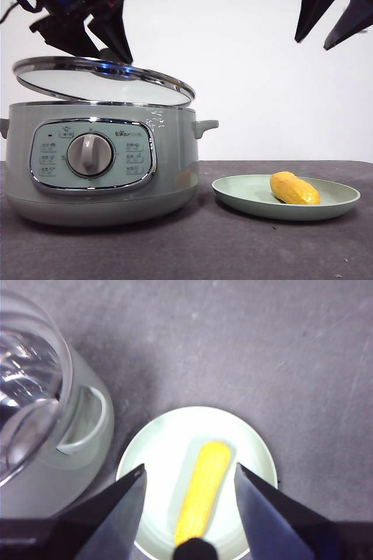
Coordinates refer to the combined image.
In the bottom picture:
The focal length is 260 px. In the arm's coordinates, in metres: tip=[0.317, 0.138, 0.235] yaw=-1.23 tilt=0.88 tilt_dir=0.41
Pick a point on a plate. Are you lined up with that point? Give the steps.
Plate: pixel (256, 449)
Where the gripper would land if lowered straight down: (201, 521)
Error right in the image ≈ 0.072 m
Error up in the image ≈ 0.089 m
Image right, in the arm's axes = (cos(yaw), sin(yaw)) = (cos(-1.23), sin(-1.23)) = (0.334, -0.942)
Image up, in the arm's axes = (-sin(yaw), cos(yaw)) = (0.942, 0.334)
Move = error right × image right + error up × image up = 0.072 × (0.334, -0.942) + 0.089 × (0.942, 0.334) = (0.108, -0.038) m
Goal = tip + move = (0.317, 0.138) + (0.108, -0.038) = (0.425, 0.100) m
Length of the move = √(0.108² + (-0.038)²) = 0.114 m
Lined up (within 0.02 m)? 0.114 ≥ 0.02, so no
